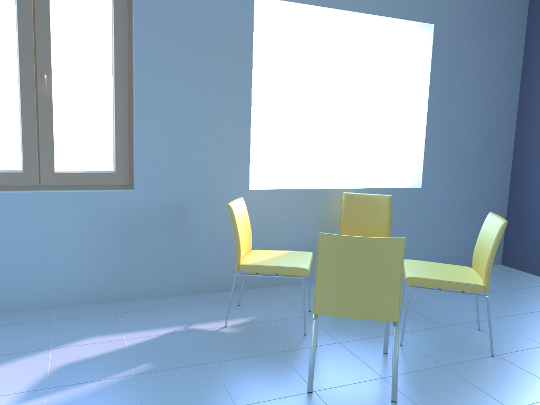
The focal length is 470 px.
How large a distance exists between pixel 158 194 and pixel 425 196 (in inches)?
84.0

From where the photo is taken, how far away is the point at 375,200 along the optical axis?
10.9ft

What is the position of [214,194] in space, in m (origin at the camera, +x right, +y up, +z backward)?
(-0.37, 0.05, -3.12)

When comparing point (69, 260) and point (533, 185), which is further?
point (533, 185)

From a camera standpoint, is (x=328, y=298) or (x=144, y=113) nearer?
(x=328, y=298)

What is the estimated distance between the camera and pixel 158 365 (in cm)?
218

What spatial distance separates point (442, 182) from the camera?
12.6ft

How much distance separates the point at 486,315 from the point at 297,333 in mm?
1282

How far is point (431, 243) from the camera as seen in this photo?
3897 mm

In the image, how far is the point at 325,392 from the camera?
2002 mm

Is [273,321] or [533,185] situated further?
[533,185]

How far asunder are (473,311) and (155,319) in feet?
6.61

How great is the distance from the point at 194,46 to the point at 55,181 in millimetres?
1181

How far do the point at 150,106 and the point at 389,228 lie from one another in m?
1.79

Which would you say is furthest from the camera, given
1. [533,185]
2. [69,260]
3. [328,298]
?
[533,185]

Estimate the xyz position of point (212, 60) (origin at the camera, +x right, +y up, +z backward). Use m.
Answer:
(-0.37, 0.91, -2.99)

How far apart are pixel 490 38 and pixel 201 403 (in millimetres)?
3569

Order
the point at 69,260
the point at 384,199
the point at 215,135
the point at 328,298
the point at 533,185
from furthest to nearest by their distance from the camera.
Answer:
the point at 533,185 → the point at 384,199 → the point at 215,135 → the point at 69,260 → the point at 328,298

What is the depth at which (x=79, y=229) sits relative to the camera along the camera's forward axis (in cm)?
283

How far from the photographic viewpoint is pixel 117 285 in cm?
296

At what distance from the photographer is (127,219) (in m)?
2.93

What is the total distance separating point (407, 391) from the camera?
80.2 inches

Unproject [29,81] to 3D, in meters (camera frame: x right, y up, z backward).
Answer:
(-1.37, 0.69, -2.66)
